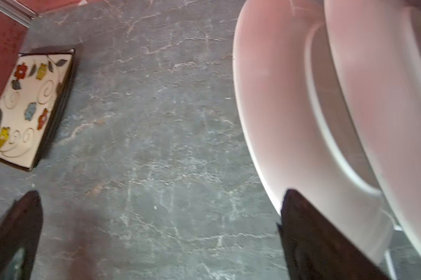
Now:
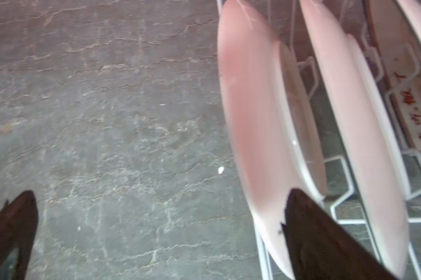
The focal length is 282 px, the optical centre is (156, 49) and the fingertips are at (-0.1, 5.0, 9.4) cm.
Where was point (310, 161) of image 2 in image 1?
[353, 154]
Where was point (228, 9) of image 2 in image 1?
out of view
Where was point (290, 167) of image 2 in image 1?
[329, 161]
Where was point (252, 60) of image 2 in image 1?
[281, 50]
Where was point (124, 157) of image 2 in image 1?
[193, 147]
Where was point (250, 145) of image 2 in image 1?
[272, 137]
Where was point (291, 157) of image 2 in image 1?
[328, 150]
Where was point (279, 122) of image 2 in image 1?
[310, 113]
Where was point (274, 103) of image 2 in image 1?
[305, 94]
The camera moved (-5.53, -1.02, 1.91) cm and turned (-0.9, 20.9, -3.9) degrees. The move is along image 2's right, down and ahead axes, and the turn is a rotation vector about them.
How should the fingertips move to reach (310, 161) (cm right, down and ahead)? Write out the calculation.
Match in image 1: (353, 154)
Lens distortion: small
With the camera's turn undone = (353, 154) rotated by (0.9, -20.9, 3.9) degrees = (220, 141)
Shift in x = 220 - 310 = -90 px
Pixels from centre = 220 - 156 = 64 px
Depth = (focal length * move right - pixels from centre * move ahead) / shift = (282 * (-5.53) - 64 * 1.91) / (-90) = (-1559.46 - 122.24) / (-90) = -1681.7 / (-90) = 18.7 cm
Right of the camera ~ 10.2 cm
Down from the camera ~ 7.0 cm
Offset = (right, down, depth) - fingertips = (10.2, 7.0, 18.7) - (-0.1, 5.0, 9.4) = (10.3, 2.0, 9.3) cm
Between the fingers? no
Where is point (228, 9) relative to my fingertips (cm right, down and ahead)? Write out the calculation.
Match in image 1: out of view, so can't triangulate
Depth ~ 19.9 cm
Right of the camera ~ 5.1 cm
Down from the camera ~ -2.6 cm
Offset = (right, down, depth) - fingertips = (5.1, -2.6, 19.9) - (-0.1, 5.0, 9.4) = (5.2, -7.6, 10.5) cm
Between the fingers? no
